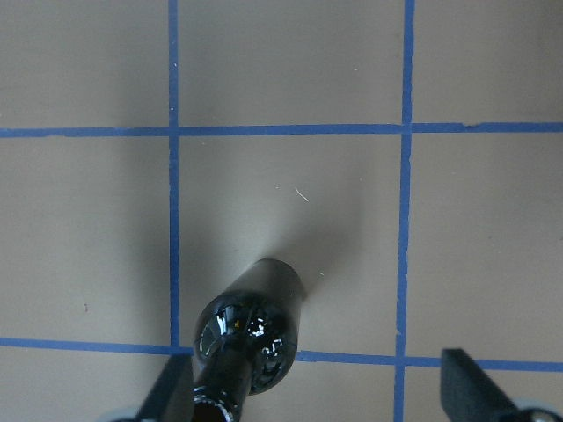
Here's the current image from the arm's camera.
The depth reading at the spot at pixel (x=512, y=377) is 41.0cm.
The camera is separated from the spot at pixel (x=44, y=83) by 44.3cm.
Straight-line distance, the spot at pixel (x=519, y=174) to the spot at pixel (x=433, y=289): 14.1cm.
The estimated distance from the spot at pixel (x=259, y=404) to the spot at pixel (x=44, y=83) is 42.1cm.
